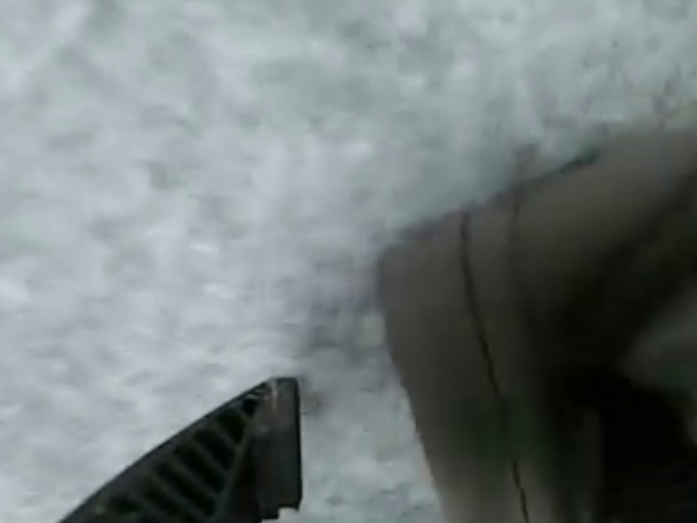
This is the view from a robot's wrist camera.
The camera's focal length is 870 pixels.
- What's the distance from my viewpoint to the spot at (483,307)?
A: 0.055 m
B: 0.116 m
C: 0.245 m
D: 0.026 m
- B: 0.116 m
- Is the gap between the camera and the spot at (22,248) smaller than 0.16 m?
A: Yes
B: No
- A: Yes
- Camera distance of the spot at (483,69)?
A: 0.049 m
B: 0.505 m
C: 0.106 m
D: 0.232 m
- C: 0.106 m
